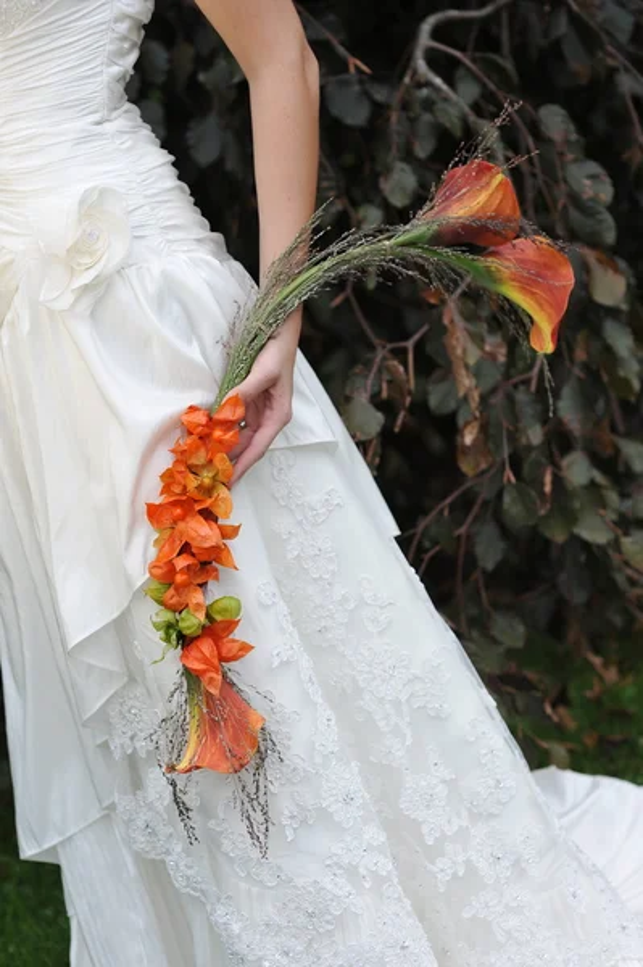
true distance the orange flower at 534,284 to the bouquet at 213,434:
0.37 m
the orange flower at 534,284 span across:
0.07 m
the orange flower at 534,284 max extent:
0.11 m
